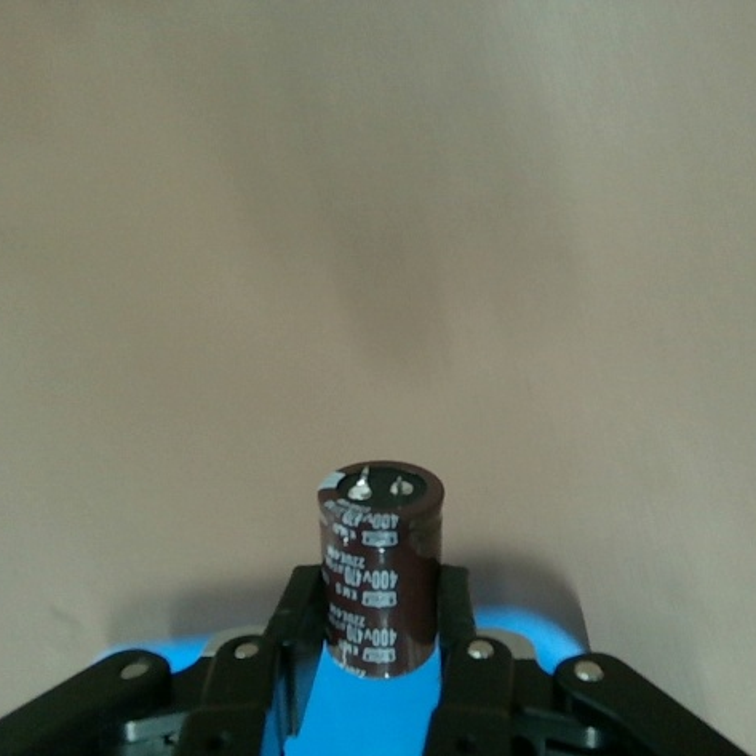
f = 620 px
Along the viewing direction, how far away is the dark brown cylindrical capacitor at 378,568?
Approximately 13.8 cm

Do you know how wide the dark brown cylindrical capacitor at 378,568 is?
Approximately 2.7 cm

